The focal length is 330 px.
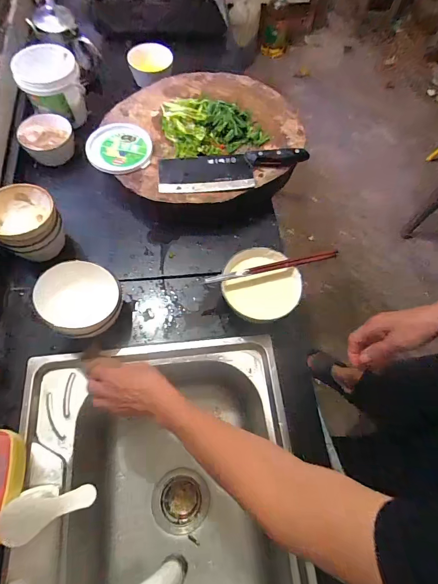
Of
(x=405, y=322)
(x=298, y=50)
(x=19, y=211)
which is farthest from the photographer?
(x=298, y=50)

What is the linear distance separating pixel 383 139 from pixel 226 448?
1834 millimetres

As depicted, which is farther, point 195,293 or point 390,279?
point 390,279

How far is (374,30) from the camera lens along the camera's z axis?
198.6cm

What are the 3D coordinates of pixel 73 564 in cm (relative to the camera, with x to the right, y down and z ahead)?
(-22.9, 43.2, 52.3)

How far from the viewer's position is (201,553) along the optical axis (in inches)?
23.74

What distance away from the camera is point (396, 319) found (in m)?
0.455

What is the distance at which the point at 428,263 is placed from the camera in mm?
1491

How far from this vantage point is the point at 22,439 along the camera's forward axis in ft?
1.573

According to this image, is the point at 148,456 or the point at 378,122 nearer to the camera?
the point at 148,456

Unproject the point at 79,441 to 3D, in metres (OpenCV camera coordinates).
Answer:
(-0.269, 0.289, 0.640)

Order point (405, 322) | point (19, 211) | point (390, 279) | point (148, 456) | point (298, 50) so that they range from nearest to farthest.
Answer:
1. point (405, 322)
2. point (19, 211)
3. point (148, 456)
4. point (390, 279)
5. point (298, 50)

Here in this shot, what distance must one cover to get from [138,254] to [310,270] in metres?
1.091

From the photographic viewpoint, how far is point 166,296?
62.2cm

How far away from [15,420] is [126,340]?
20.8 centimetres

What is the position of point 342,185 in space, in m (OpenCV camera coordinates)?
(0.614, -0.534, 1.651)

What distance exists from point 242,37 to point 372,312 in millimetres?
1650

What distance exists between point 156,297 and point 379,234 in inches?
51.30

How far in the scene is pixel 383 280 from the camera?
1.515 m

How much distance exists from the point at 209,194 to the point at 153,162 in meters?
0.132

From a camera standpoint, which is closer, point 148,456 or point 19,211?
point 19,211

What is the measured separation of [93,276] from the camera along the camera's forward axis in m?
0.548

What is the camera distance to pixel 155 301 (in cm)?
61.6
